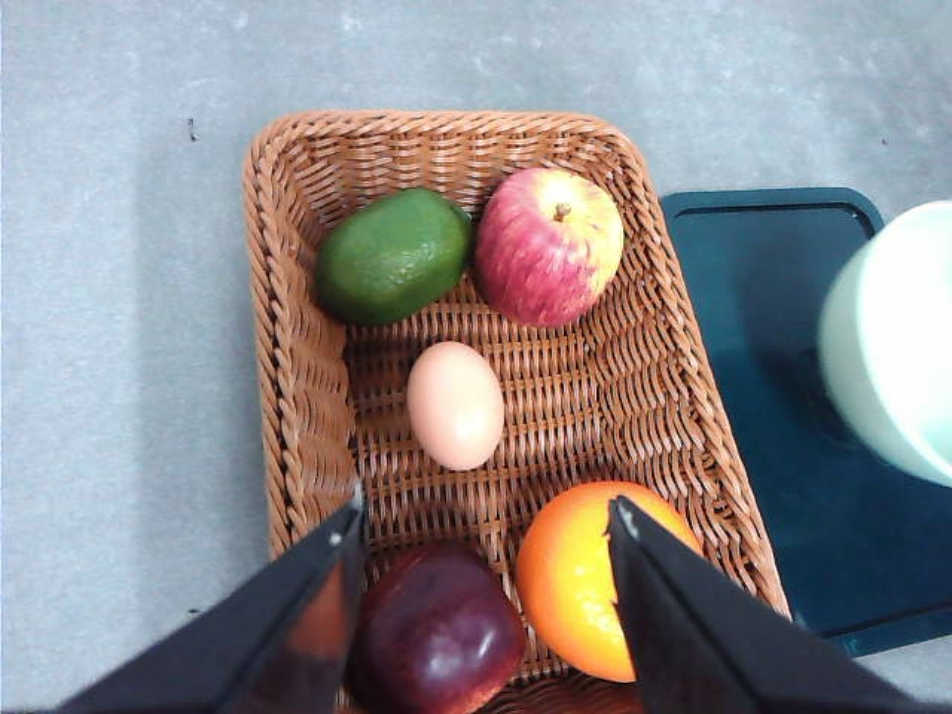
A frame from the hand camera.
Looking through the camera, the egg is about 296 millimeters away.
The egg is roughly 44 millimeters across.
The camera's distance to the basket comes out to 280 millimeters.
